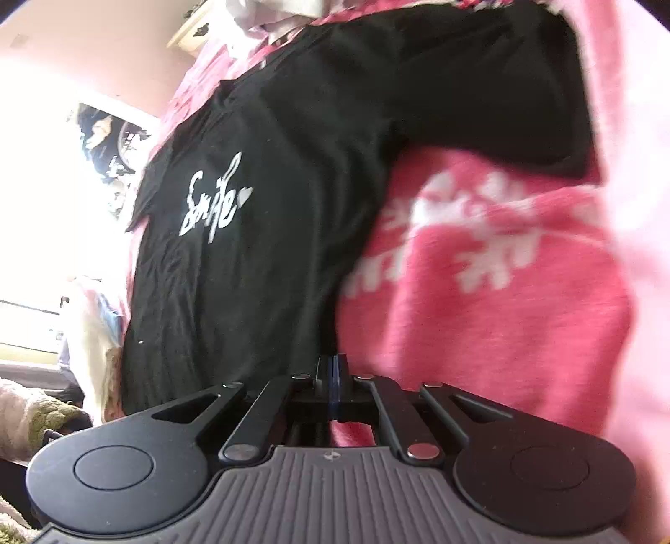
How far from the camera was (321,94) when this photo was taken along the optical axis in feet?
0.774

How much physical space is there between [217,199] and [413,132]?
0.223 meters

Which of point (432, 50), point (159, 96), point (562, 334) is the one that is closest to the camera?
point (562, 334)

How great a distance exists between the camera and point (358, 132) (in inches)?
7.80

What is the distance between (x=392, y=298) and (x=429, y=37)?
0.207m

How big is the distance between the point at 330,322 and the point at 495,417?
0.124 m

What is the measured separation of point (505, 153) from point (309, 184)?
0.136 meters

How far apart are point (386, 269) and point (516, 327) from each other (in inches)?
2.98

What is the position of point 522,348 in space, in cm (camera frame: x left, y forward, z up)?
(-8.3, 11.7, -2.7)

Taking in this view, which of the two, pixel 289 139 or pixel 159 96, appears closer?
pixel 289 139

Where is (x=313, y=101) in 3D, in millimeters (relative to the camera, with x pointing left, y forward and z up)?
(18, 240, 165)

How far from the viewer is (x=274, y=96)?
287 mm

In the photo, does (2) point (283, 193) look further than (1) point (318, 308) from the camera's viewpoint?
Yes

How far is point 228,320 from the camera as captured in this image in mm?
252

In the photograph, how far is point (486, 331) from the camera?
130mm

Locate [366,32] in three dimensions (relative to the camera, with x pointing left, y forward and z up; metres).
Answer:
(-0.031, 0.220, 0.241)

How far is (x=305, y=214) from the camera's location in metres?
0.214

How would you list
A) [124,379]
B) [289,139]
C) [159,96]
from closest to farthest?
[289,139], [124,379], [159,96]

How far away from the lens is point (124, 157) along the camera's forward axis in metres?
1.549

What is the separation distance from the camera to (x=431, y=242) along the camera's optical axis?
0.495ft

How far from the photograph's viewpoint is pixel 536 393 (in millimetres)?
110

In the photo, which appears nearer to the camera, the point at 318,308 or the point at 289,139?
the point at 318,308

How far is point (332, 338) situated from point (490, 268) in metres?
0.097
